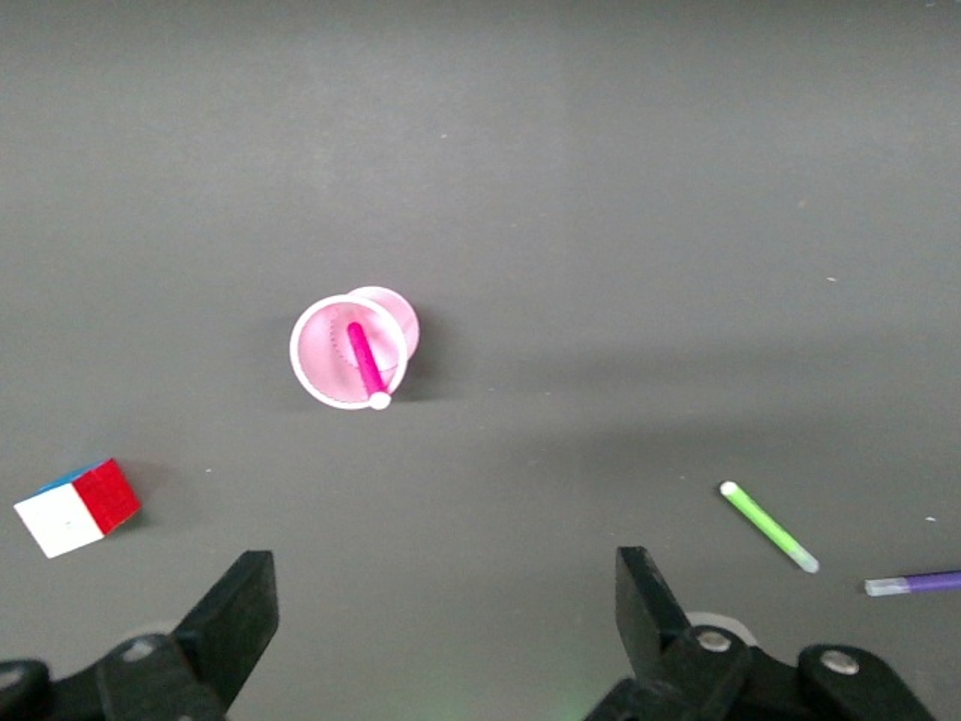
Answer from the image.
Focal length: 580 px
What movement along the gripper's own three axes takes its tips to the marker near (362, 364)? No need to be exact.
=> Left: 9 cm, up: 4 cm, forward: 31 cm.
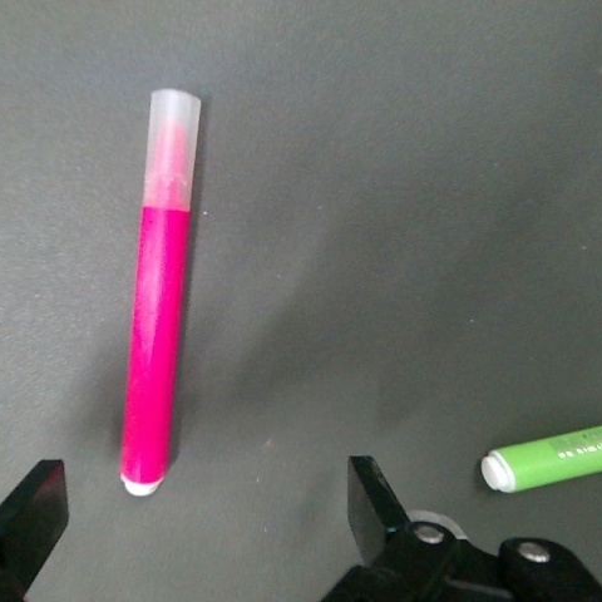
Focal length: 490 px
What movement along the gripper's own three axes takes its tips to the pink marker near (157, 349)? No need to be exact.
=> Left: 2 cm, up: 5 cm, forward: 0 cm.
